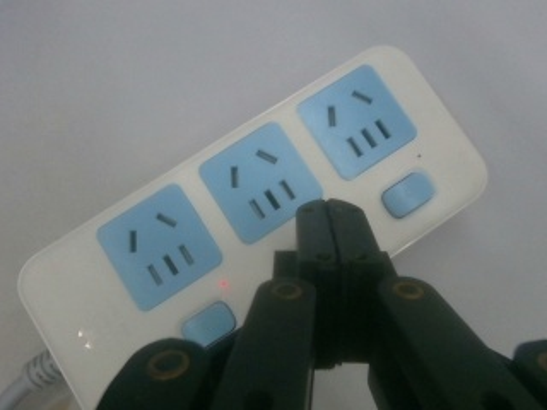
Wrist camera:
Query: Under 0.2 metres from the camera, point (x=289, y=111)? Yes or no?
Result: Yes
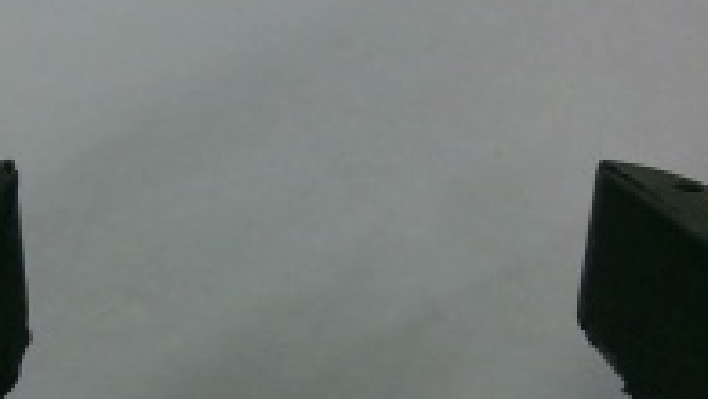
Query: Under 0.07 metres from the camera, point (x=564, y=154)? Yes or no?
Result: No
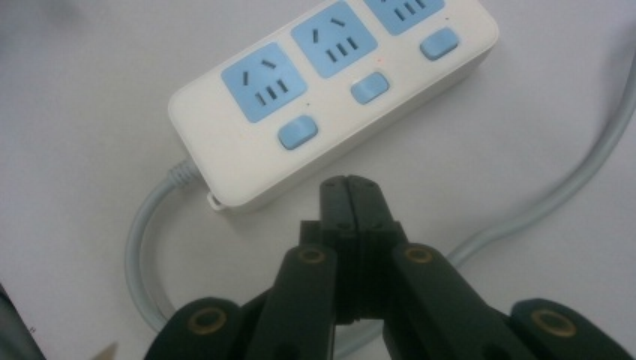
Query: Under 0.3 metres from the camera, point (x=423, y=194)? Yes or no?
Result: Yes
